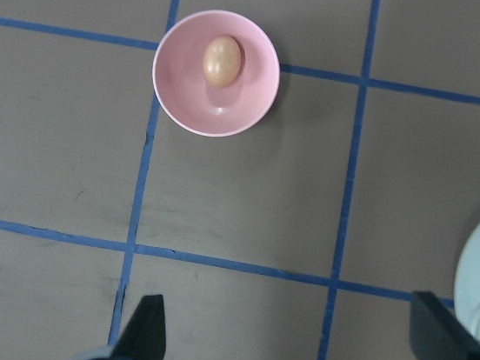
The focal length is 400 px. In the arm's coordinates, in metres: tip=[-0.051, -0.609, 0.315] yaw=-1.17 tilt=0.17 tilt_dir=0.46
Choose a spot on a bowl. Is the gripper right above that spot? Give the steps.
Bowl: pixel (209, 110)
Where the gripper would land: (267, 224)
Gap right in the image ≈ -0.066 m
Gap up in the image ≈ 0.134 m
Image right, in the arm's axes = (cos(yaw), sin(yaw)) = (cos(-1.17), sin(-1.17)) = (0.390, -0.921)
Image up, in the arm's axes = (-sin(yaw), cos(yaw)) = (0.921, 0.390)
Move = gap right × image right + gap up × image up = -0.066 × (0.390, -0.921) + 0.134 × (0.921, 0.390) = (0.098, 0.113) m
New position = tip + move = (-0.051, -0.609) + (0.098, 0.113) = (0.047, -0.496) m
Distance to move = √(0.098² + 0.113²) = 0.150 m
Lined up (within 0.02 m)? 0.150 ≥ 0.02, so no
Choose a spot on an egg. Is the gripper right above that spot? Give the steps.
Egg: pixel (222, 54)
Where the gripper would land: (267, 224)
Gap right in the image ≈ -0.048 m
Gap up in the image ≈ 0.192 m
Image right, in the arm's axes = (cos(yaw), sin(yaw)) = (cos(-1.17), sin(-1.17)) = (0.390, -0.921)
Image up, in the arm's axes = (-sin(yaw), cos(yaw)) = (0.921, 0.390)
Move = gap right × image right + gap up × image up = -0.048 × (0.390, -0.921) + 0.192 × (0.921, 0.390) = (0.158, 0.119) m
New position = tip + move = (-0.051, -0.609) + (0.158, 0.119) = (0.107, -0.490) m
Distance to move = √(0.158² + 0.119²) = 0.198 m
Lined up (within 0.02 m)? 0.198 ≥ 0.02, so no
